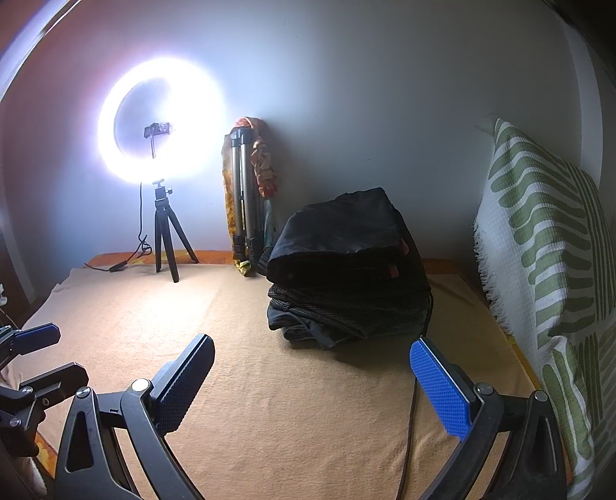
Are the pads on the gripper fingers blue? Yes, they are blue.
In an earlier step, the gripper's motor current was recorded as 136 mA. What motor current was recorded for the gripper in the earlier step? The recorded motor current was 136 mA.
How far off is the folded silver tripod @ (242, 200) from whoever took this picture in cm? 51.0
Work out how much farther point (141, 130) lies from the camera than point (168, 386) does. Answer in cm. 35.6
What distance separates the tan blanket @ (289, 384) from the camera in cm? 30.1
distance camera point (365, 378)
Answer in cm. 31.1
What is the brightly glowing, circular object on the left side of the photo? The glowing, circular object is a ring light.
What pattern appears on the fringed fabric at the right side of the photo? The fringed fabric bears green stripes on a white background.
